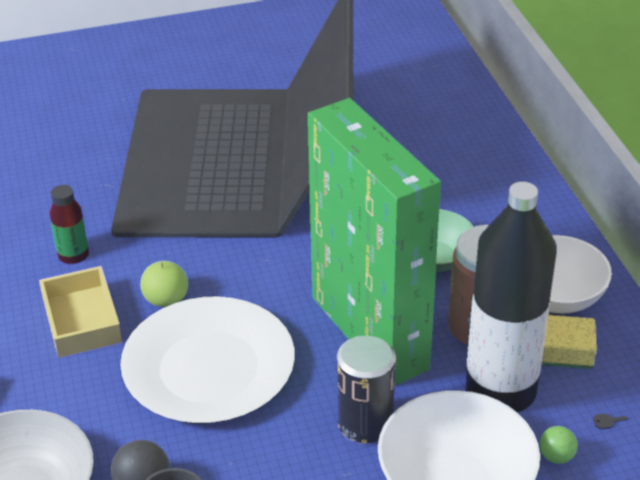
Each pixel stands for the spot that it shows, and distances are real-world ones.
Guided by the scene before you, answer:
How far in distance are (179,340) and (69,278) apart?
179 mm

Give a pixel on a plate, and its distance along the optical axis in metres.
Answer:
(207,359), 1.619 metres

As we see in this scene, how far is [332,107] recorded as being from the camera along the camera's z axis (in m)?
1.517

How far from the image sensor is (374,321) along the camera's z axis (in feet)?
5.101

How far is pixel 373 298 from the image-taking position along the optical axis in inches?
60.37

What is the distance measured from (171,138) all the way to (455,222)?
18.66 inches

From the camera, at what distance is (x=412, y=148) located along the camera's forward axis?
195.4 cm

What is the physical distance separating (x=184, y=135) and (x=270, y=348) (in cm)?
47.9

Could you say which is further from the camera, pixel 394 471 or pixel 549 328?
pixel 549 328

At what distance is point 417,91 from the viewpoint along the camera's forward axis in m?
2.070

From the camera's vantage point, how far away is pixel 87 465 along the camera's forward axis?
145.0 cm

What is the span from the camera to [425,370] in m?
1.600

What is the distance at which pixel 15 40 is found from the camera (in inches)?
86.80

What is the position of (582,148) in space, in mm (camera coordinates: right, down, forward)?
(383, -133, 1868)

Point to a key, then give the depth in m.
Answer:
(607,420), 1.534 m

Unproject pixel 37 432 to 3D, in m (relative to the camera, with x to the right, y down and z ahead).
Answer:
(-0.331, 0.226, 1.504)

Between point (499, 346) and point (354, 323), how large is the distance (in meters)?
0.214

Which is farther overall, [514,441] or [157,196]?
[157,196]
